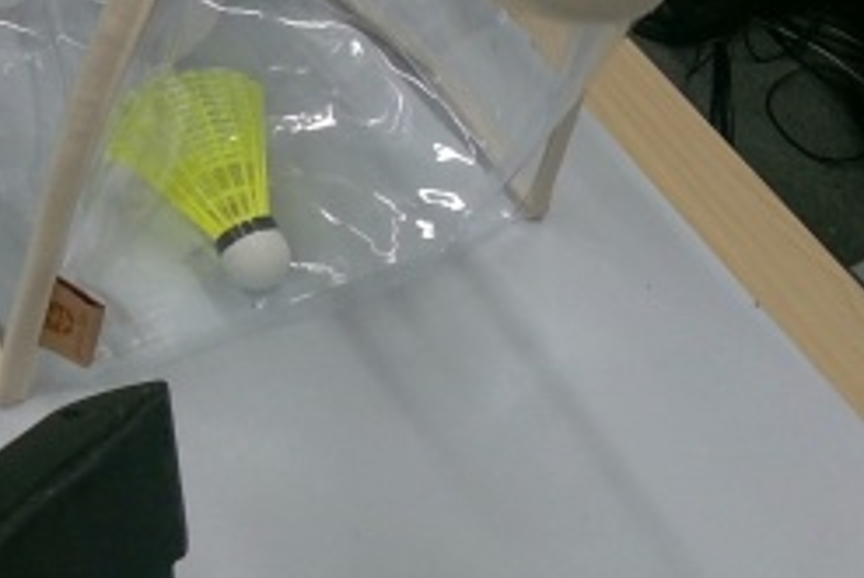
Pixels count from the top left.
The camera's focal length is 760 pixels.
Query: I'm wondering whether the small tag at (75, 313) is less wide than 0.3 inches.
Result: Nope.
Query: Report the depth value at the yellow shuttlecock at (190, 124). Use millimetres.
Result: 297 millimetres, roughly.
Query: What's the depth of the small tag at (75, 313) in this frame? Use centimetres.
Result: It's 24.8 centimetres away.
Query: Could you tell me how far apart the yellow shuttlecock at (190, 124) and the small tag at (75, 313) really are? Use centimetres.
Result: It comes to 9.4 centimetres.
